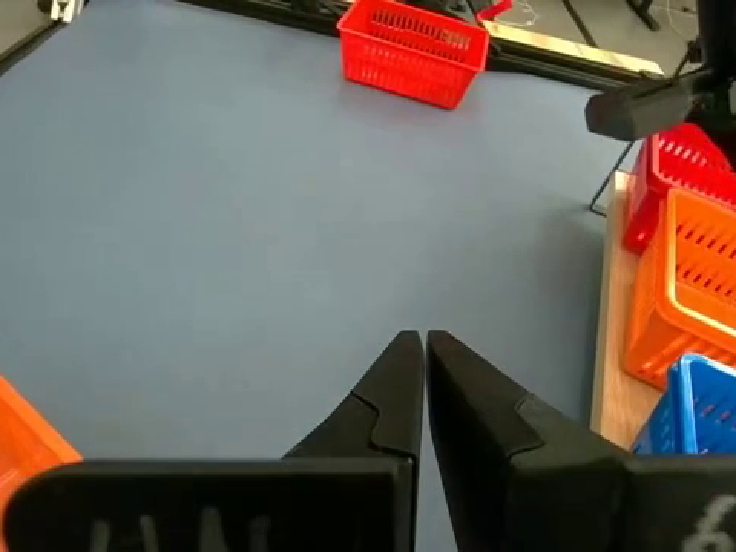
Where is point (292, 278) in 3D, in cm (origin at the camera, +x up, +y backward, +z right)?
(-0.1, -34.7, -5.2)

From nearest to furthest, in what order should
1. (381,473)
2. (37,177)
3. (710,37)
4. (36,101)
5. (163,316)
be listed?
1. (381,473)
2. (710,37)
3. (163,316)
4. (37,177)
5. (36,101)

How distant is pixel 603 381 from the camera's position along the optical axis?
0.907ft

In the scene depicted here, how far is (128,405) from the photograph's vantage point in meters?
0.273

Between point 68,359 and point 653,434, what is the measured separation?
0.980ft

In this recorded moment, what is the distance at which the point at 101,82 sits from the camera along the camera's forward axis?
17.65 inches

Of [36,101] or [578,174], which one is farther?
[578,174]

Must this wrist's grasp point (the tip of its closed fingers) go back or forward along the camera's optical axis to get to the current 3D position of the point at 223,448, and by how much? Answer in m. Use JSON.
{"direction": "forward", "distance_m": 0.157}

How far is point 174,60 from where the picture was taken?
0.491 metres

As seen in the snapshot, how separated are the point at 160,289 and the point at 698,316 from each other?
0.994ft

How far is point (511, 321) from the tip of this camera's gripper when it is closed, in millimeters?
262

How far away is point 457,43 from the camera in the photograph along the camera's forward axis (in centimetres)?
58.0

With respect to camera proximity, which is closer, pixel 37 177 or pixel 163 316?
pixel 163 316

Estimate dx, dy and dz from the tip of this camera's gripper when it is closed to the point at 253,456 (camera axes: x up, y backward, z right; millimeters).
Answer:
(-77, -157, -75)

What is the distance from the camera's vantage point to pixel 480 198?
43.9 cm

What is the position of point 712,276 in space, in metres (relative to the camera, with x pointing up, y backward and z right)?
(-0.001, -0.323, 0.229)

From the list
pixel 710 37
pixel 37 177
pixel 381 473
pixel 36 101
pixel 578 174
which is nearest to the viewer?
pixel 381 473

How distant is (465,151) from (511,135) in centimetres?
6.9

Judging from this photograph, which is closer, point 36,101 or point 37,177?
point 37,177

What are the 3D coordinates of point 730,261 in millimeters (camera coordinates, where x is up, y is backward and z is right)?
(9, -312, 234)

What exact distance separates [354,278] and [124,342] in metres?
0.150

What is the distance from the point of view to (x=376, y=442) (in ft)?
0.204

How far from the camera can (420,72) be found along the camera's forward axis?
1.657ft

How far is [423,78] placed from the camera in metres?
0.510

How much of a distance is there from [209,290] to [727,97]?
0.311 meters

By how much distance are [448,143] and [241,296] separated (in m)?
0.265

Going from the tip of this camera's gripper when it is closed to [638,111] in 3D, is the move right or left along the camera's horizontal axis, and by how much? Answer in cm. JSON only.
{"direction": "right", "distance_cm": 11.8}
